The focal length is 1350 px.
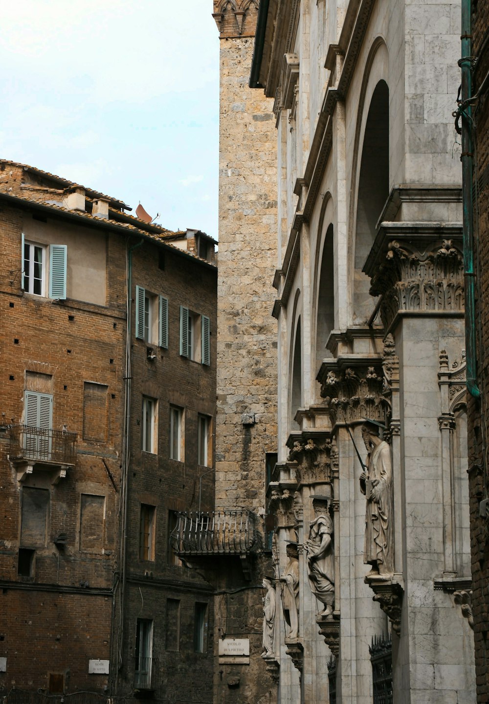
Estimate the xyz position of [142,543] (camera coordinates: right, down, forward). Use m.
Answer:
(-3.05, 5.72, 40.41)

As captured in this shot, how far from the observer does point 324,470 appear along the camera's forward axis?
23.1 metres

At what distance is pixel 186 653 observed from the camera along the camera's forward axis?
41.6 m

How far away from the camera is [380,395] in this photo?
640 inches

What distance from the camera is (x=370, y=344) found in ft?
58.1

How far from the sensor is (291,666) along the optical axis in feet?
92.5

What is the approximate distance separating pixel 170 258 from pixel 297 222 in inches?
779

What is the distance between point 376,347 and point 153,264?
84.1 feet

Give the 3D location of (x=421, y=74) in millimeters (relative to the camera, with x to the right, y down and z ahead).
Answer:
(1796, -2823, 13734)

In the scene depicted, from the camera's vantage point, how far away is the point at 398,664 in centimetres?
1357

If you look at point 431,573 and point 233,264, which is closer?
point 431,573

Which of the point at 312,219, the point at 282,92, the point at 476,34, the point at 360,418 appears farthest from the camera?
the point at 282,92

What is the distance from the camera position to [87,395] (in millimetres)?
39531

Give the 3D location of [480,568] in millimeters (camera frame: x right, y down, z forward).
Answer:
(1781, 1632, 10203)

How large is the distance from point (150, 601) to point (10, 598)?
521 cm

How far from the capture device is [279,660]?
29094 millimetres

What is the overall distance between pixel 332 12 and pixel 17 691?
2230 cm

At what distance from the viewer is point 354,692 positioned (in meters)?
17.9

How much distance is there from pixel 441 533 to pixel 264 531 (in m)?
21.8

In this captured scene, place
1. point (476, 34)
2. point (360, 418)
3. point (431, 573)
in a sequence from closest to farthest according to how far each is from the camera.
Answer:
point (476, 34)
point (431, 573)
point (360, 418)

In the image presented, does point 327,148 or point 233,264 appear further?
point 233,264

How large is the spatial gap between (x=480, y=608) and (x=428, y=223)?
172 inches

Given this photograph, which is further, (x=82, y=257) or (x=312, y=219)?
(x=82, y=257)
